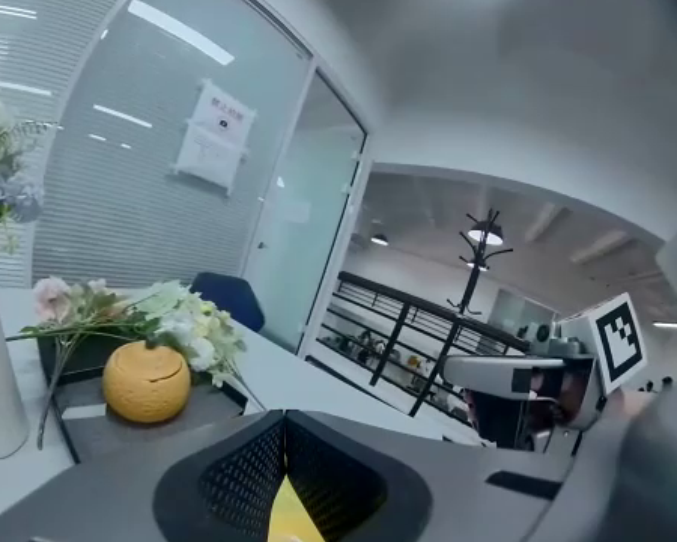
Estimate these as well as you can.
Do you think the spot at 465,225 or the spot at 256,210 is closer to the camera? the spot at 256,210
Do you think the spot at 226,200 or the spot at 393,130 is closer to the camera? the spot at 226,200
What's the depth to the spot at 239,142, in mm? roughly 1071 mm
